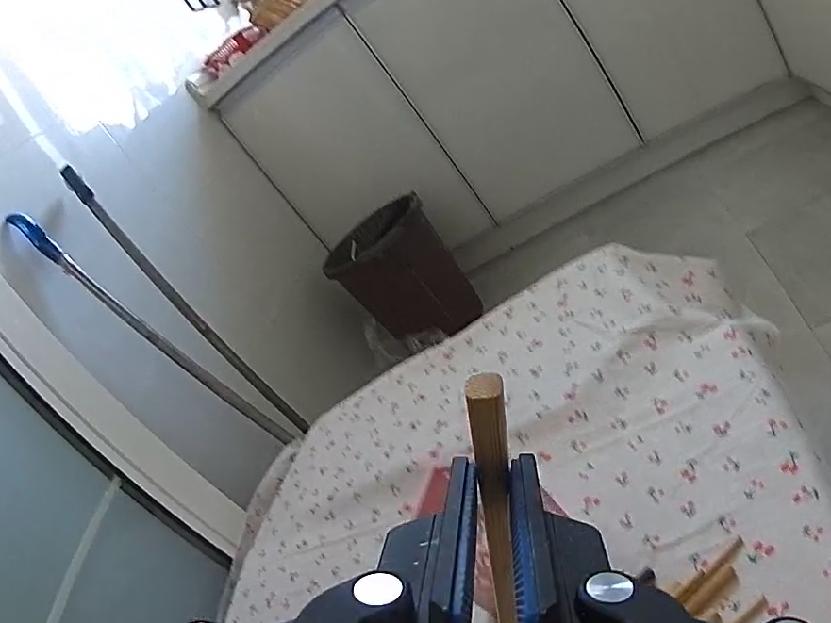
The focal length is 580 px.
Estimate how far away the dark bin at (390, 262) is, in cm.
122.8
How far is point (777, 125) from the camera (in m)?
1.187
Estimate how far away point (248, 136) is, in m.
1.257
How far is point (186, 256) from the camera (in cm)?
98.2
